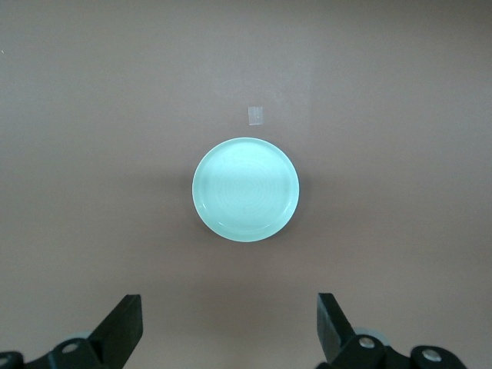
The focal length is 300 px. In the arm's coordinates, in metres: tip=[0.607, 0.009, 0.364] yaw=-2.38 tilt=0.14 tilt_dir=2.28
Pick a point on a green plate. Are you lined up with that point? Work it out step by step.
Green plate: pixel (244, 180)
Going straight down, the gripper lands at: (243, 176)
Gap right in the image ≈ 0.002 m
Gap up in the image ≈ -0.006 m
Image right, in the arm's axes = (cos(yaw), sin(yaw)) = (cos(-2.38), sin(-2.38)) = (-0.724, -0.690)
Image up, in the arm's axes = (-sin(yaw), cos(yaw)) = (0.690, -0.724)
Move = gap right × image right + gap up × image up = 0.002 × (-0.724, -0.690) + (-0.006) × (0.690, -0.724) = (-0.006, 0.003) m
New position = tip + move = (0.607, 0.009) + (-0.006, 0.003) = (0.601, 0.012) m
Distance to move = √((-0.006)² + 0.003²) = 0.007 m
Lined up (within 0.02 m)? 0.007 < 0.02, so yes
